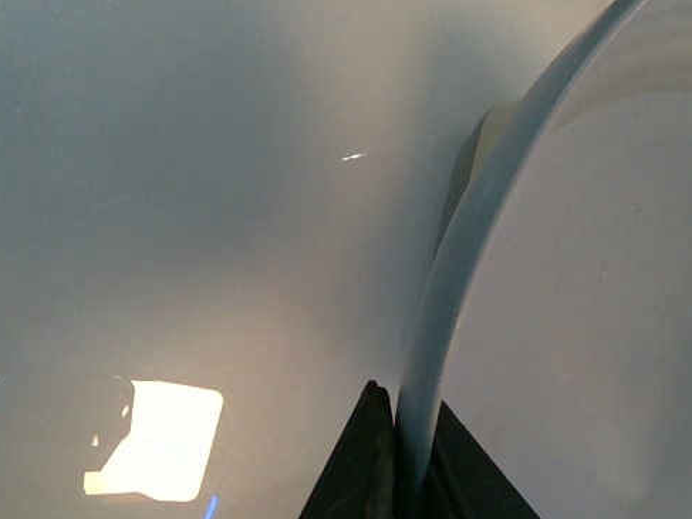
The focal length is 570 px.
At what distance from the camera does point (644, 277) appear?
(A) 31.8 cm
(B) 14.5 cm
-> (B) 14.5 cm
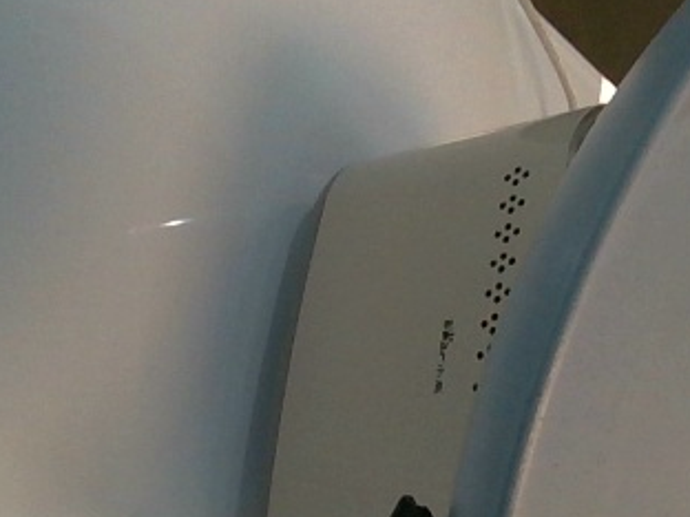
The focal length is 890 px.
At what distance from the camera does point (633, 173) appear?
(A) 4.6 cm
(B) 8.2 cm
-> (B) 8.2 cm
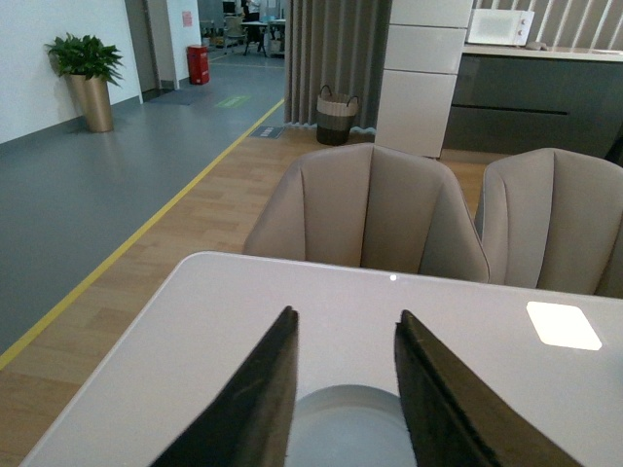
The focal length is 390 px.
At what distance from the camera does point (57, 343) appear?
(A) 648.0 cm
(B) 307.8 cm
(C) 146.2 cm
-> (C) 146.2 cm
